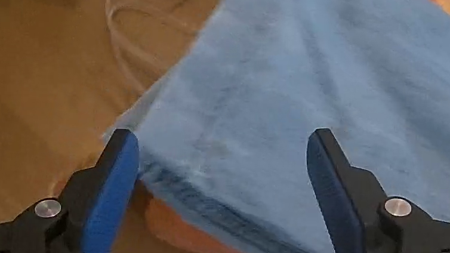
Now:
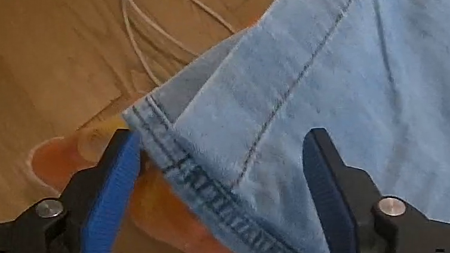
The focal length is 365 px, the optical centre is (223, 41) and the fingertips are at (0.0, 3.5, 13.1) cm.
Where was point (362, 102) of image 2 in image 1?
[296, 96]
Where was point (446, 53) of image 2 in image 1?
[380, 37]
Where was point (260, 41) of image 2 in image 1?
[194, 62]
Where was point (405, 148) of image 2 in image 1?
[343, 129]
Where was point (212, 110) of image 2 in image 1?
[161, 121]
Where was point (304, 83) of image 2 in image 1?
[239, 88]
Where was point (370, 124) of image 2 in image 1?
[306, 113]
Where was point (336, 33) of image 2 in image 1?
[265, 42]
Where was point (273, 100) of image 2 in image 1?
[211, 106]
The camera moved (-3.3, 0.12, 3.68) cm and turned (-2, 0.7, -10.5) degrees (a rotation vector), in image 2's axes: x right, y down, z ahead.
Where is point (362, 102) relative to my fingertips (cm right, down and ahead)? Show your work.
In image 1: (296, 96)
Lens distortion: too large to triangulate
Depth ~ 15.1 cm
Right of the camera ~ 6.1 cm
Down from the camera ~ 2.7 cm
From the fingertips = (right, down, depth) - fingertips = (6.1, 2.7, 15.1) - (0.0, 3.5, 13.1) = (6.1, -0.8, 2.0) cm
Between the fingers? no
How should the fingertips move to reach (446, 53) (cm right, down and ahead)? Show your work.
In image 1: (380, 37)
Lens distortion: too large to triangulate
Depth ~ 19.4 cm
Right of the camera ~ 13.6 cm
Down from the camera ~ 0.7 cm
From the fingertips = (right, down, depth) - fingertips = (13.6, 0.7, 19.4) - (0.0, 3.5, 13.1) = (13.6, -2.8, 6.3) cm
Between the fingers? no
